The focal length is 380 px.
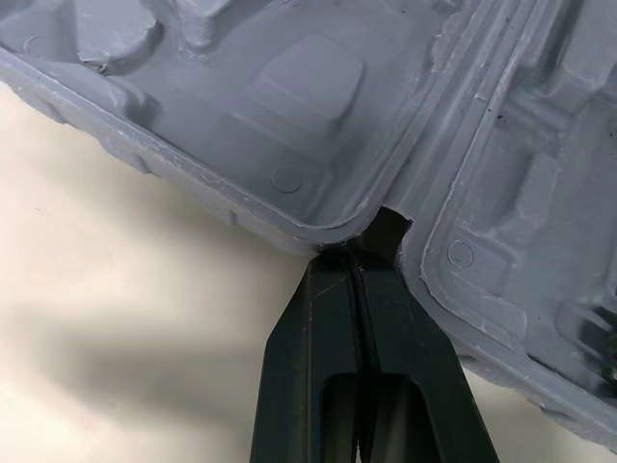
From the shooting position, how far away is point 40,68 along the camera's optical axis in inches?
3.28

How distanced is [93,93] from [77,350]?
0.06 m

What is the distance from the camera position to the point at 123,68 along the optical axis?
9.6 centimetres

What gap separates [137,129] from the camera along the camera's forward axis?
0.271 feet

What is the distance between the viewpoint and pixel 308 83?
110 mm

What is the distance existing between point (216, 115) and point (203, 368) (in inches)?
2.51

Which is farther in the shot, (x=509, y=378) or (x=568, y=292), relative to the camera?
(x=568, y=292)

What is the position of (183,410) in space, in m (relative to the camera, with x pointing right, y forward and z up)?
(-0.026, 0.079, -0.038)

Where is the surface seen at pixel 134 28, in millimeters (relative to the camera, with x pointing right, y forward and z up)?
(-45, 97, 53)

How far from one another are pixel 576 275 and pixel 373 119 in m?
0.07

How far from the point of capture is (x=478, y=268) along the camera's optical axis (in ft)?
0.31

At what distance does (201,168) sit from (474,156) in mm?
67

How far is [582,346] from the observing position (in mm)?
96

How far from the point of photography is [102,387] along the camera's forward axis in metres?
0.08

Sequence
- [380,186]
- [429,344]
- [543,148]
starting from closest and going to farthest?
[429,344] → [380,186] → [543,148]

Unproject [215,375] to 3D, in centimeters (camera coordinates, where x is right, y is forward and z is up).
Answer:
(-2.0, 8.2, -3.1)

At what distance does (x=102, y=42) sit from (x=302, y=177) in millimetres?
60

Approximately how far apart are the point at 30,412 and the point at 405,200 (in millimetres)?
90

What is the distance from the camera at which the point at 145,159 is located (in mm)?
86

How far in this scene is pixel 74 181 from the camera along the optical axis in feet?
0.28

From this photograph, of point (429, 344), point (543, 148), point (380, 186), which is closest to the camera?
point (429, 344)

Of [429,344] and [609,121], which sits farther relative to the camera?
[609,121]

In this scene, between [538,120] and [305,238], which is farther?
[538,120]
